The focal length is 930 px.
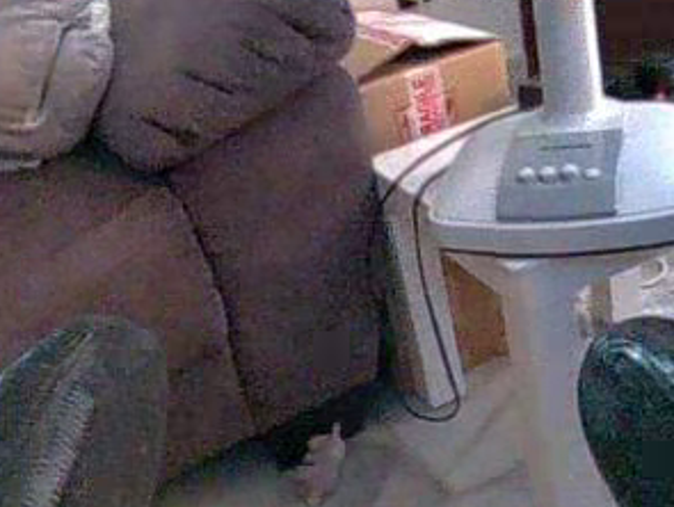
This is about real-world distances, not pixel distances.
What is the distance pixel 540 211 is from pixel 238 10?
357mm

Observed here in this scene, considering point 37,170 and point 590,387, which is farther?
point 37,170

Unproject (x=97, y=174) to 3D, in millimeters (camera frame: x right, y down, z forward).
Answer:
(-247, -80, 935)

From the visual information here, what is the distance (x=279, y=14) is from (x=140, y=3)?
0.671 ft

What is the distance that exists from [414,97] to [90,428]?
1.046 m

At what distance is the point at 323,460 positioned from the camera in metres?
1.091

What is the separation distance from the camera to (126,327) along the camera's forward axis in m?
0.099

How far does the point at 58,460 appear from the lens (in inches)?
2.69

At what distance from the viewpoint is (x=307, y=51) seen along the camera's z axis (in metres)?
0.911

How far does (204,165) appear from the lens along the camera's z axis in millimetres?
919

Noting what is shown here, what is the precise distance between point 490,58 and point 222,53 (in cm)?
38.1

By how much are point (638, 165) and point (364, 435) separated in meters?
0.521

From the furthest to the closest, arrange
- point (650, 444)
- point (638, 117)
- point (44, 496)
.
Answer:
point (638, 117) > point (650, 444) > point (44, 496)

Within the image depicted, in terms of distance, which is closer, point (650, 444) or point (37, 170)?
point (650, 444)

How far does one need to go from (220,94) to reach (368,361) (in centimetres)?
38.5

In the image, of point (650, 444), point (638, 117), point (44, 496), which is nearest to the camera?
point (44, 496)

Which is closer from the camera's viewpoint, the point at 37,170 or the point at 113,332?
the point at 113,332

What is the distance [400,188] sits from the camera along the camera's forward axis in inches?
38.28

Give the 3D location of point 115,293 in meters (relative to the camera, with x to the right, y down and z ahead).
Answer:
(-0.220, 0.040, 0.896)

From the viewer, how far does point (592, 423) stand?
0.346 feet

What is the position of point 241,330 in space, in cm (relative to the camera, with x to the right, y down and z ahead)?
(-10.8, 8.5, 100.1)

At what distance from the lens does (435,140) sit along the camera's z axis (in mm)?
1049

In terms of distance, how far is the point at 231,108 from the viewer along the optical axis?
0.893 m
